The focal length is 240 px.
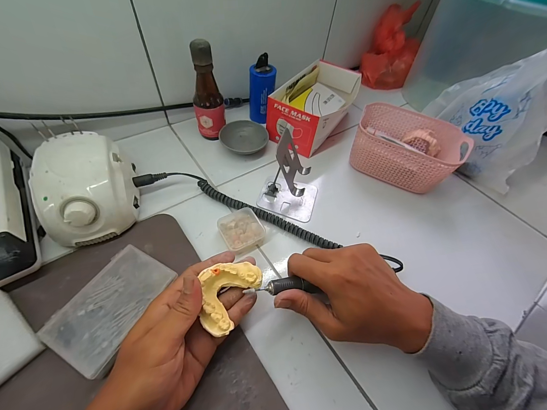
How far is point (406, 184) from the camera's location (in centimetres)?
41.5

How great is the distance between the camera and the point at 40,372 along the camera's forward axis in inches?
9.36

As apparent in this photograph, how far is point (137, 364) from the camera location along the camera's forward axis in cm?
18.7

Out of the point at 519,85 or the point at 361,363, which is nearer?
the point at 361,363

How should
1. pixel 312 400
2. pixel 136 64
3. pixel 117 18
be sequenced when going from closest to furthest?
pixel 312 400
pixel 117 18
pixel 136 64

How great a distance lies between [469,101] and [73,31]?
67.5 cm

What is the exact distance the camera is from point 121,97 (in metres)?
0.488

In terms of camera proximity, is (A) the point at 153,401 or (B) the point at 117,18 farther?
(B) the point at 117,18

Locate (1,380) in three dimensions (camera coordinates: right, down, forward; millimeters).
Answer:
(-255, 165, 227)

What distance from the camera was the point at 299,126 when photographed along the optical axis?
1.386 feet

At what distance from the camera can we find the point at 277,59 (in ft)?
1.925

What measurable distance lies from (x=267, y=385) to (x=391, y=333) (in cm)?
13.7

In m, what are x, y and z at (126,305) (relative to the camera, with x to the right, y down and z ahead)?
(-0.166, 0.113, 0.273)

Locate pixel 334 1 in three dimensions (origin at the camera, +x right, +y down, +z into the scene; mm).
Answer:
(130, -433, 515)

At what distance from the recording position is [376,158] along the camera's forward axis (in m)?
0.404

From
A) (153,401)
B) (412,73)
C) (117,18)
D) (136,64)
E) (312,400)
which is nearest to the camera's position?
(153,401)

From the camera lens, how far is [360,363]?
269 millimetres

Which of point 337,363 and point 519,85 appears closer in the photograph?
point 337,363

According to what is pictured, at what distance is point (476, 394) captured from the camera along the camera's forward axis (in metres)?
0.218

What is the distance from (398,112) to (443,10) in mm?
254

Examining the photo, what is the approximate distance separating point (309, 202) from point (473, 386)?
0.273m

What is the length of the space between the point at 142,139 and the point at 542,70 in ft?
1.986

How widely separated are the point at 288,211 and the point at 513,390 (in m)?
0.301
